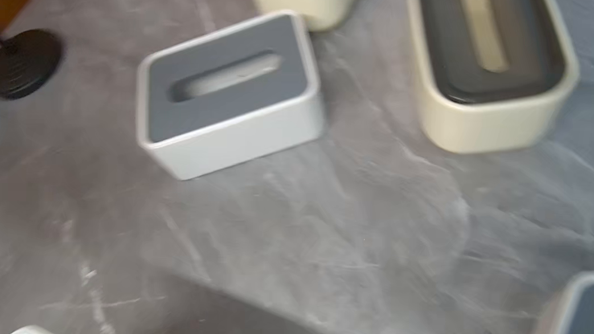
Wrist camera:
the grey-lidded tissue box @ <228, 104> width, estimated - 19 centimeters
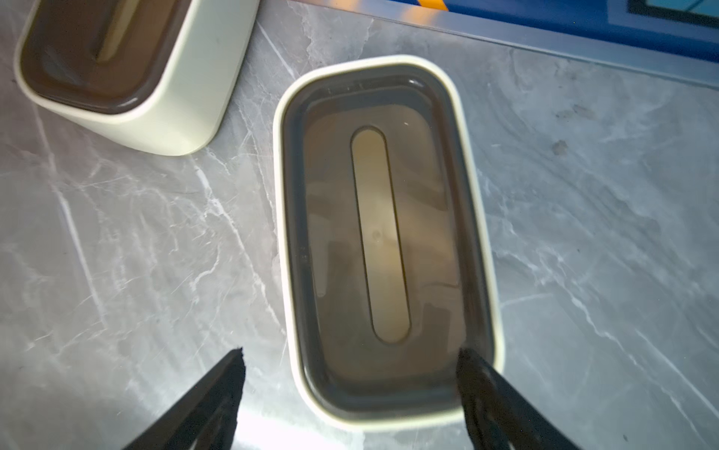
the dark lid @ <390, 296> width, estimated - 11 centimeters
